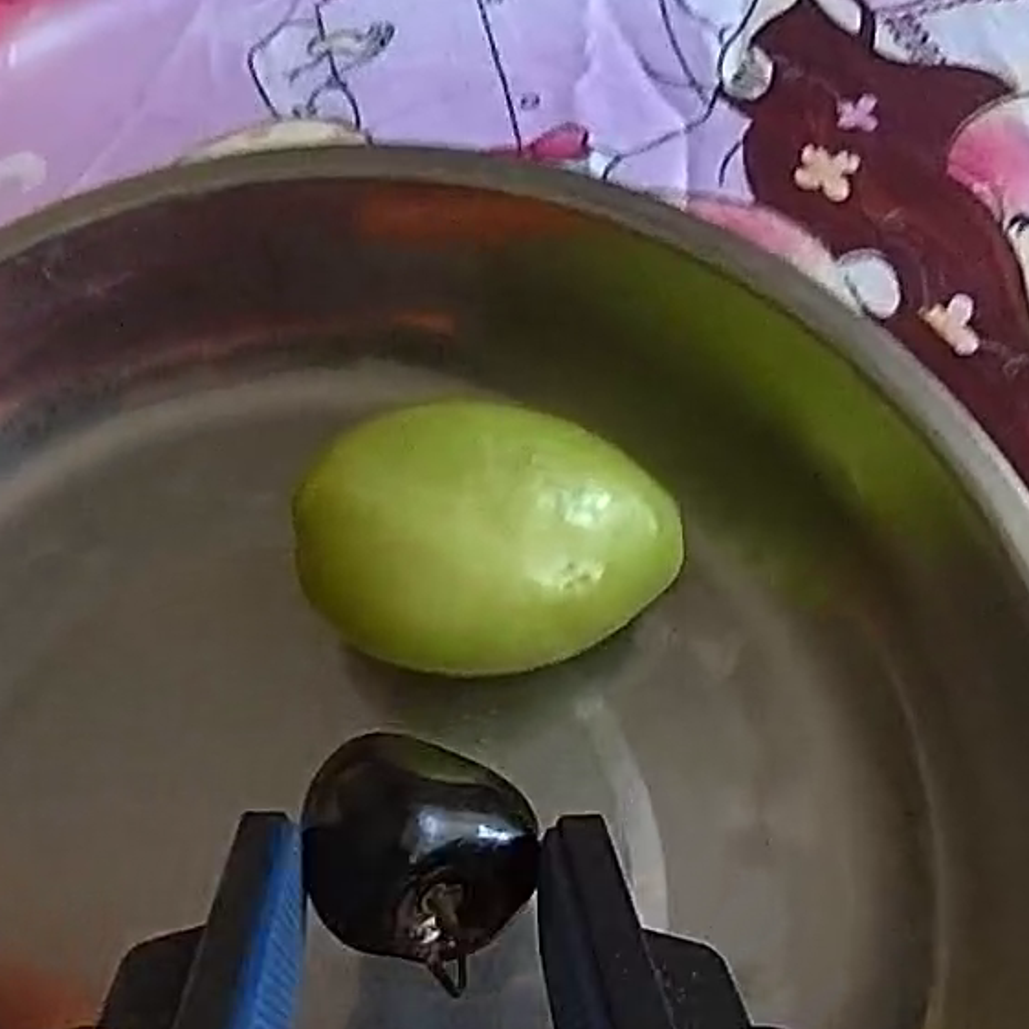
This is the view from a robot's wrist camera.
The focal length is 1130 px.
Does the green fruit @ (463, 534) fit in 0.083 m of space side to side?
Yes
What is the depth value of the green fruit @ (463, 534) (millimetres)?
Approximately 147 mm
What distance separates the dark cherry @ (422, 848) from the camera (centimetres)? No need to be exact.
Approximately 12 cm
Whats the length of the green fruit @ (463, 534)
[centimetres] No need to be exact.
Approximately 5 cm
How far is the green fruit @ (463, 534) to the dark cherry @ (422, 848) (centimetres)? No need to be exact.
Approximately 4 cm
